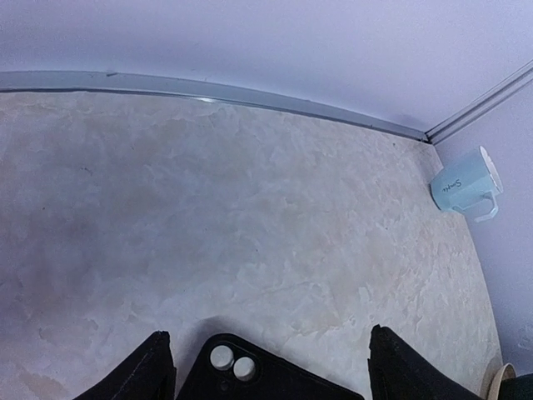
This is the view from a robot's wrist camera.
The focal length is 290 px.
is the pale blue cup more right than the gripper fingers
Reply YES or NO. YES
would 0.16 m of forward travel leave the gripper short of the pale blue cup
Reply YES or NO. YES
